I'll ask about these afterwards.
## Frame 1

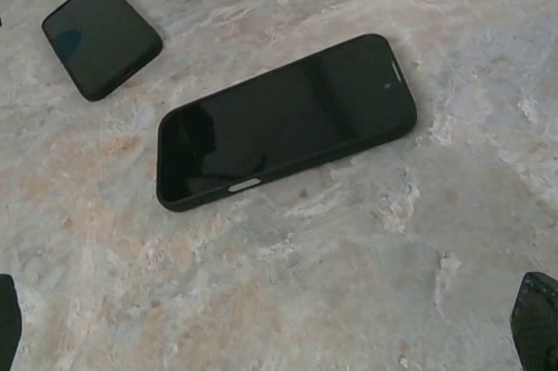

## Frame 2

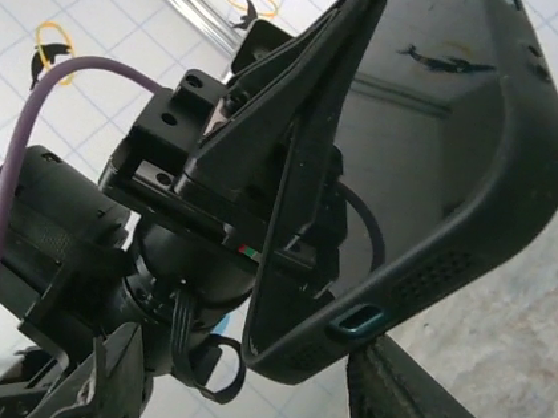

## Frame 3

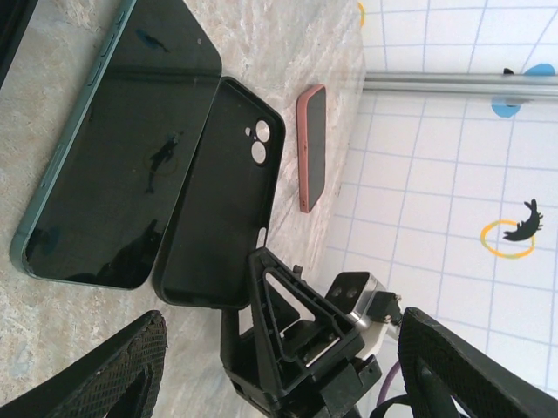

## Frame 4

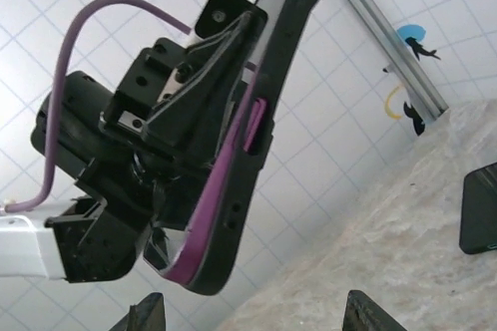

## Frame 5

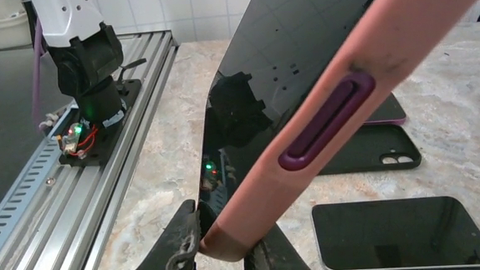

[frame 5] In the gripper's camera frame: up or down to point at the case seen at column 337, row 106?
Up
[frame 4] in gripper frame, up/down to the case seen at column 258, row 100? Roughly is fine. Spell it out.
Up four centimetres
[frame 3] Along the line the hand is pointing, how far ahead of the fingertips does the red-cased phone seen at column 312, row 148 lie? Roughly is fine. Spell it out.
Thirty-two centimetres
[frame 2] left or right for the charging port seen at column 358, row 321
Right
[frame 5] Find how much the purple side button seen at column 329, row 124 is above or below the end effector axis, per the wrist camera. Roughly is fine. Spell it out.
Up five centimetres
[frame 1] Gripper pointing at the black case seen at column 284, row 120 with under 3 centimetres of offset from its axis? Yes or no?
No
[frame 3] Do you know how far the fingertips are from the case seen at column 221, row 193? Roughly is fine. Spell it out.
Fifteen centimetres
